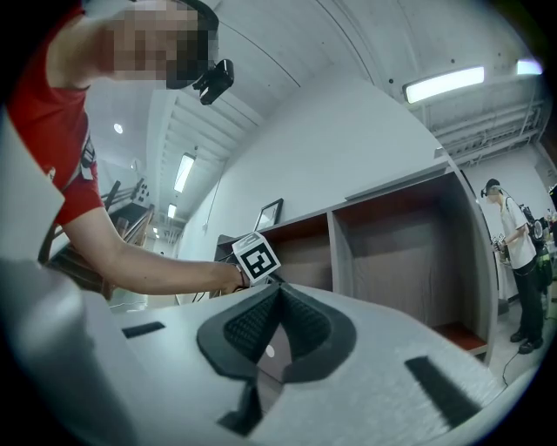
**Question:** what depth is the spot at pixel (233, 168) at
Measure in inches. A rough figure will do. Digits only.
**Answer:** 60

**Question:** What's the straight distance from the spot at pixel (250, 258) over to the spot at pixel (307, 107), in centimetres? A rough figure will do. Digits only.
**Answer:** 108

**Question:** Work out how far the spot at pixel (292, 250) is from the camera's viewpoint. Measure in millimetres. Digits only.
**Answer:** 472

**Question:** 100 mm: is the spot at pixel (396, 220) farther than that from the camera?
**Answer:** Yes.

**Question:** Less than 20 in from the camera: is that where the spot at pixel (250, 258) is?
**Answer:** Yes.

